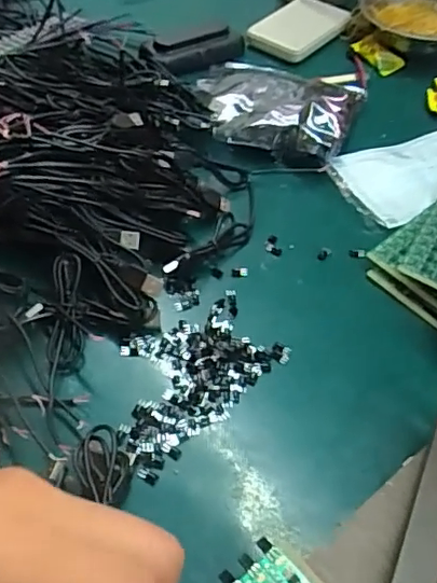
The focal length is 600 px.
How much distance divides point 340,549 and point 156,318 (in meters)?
0.190

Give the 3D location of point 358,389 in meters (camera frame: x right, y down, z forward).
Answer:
(0.091, 0.064, 0.385)

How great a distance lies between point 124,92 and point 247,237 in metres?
0.173

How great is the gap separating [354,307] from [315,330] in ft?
0.129

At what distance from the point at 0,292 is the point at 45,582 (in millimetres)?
283

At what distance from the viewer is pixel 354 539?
0.940 ft

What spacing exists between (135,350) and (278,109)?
0.871 ft

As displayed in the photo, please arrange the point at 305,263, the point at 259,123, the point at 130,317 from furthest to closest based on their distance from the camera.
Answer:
the point at 259,123 > the point at 305,263 > the point at 130,317

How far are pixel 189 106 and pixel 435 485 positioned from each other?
1.228ft

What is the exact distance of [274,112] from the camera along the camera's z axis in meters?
0.529

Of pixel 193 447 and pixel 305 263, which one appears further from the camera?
pixel 305 263

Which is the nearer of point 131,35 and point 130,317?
point 130,317

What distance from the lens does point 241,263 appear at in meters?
0.450

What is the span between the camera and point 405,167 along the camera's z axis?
0.522 m

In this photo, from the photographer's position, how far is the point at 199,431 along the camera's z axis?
356 mm

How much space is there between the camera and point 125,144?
0.453m

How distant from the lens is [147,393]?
1.217ft

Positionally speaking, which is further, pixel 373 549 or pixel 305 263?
pixel 305 263

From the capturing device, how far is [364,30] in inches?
25.94

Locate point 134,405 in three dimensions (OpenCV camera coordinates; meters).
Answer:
(-0.052, 0.070, 0.365)

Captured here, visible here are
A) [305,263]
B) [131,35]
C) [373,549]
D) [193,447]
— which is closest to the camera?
[373,549]

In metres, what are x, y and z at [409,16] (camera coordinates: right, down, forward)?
(0.199, -0.285, 0.646)

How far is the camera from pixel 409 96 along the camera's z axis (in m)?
0.591
